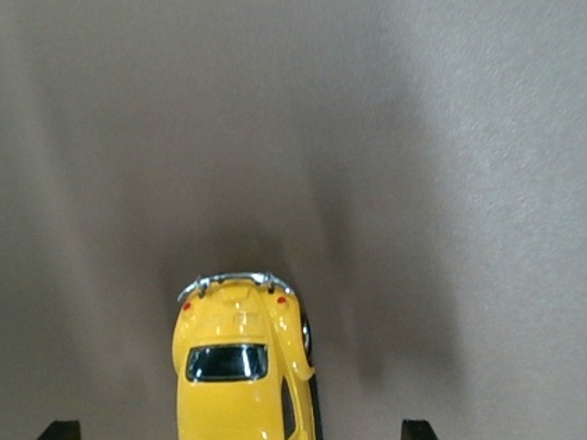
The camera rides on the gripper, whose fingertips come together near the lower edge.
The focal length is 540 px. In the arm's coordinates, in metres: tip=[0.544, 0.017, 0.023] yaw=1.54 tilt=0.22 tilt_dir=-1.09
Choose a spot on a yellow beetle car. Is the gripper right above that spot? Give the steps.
Yellow beetle car: at (245, 437)
Going straight down, the gripper lands at: (243, 429)
Offset right in the picture ≈ 0.000 m
Offset up in the picture ≈ -0.002 m
Picture right, in the arm's axes = (cos(yaw), sin(yaw)) = (cos(1.54), sin(1.54)) = (0.031, 1.000)
Picture up, in the arm's axes = (-sin(yaw), cos(yaw)) = (-1.000, 0.031)
Move = offset right × picture right + offset up × picture up = 0.000 × (0.031, 1.000) + (-0.002) × (-1.000, 0.031) = (0.002, 0.000) m
Goal = tip + move = (0.544, 0.017) + (0.002, 0.000) = (0.546, 0.017) m
Distance to move = √(0.002² + 0.000²) = 0.002 m
Lined up (within 0.02 m)? 0.002 < 0.02, so yes
